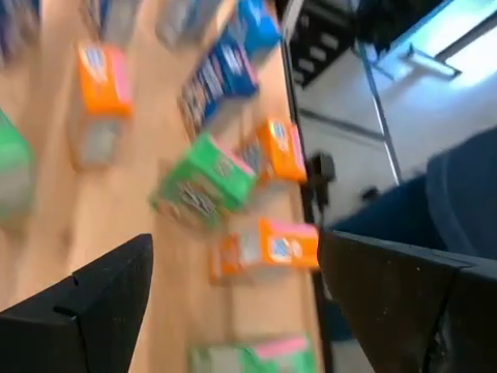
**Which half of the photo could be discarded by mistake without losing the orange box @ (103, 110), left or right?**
right

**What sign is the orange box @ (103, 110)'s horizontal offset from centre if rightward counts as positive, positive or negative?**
negative

